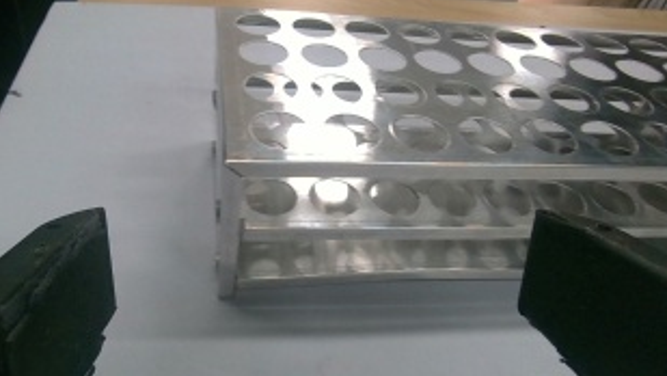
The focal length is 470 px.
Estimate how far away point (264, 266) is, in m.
0.182
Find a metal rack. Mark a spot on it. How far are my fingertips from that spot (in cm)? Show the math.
Where the fingertips would meet: at (307, 253), depth ≈ 11.4 cm
Metal rack: at (411, 130), depth ≈ 15.5 cm
Forward = object depth − fingertip depth = 15.5 − 11.4 = 4.1 cm
Right of the fingertips ≈ 3.8 cm
Down from the fingertips ≈ -3.8 cm
Straight-line distance = √(forward² + right² + down²) = √(4.1² + 3.8² + (-3.8)²) = 6.8 cm
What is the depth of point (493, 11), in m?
0.462
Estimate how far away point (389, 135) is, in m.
0.151
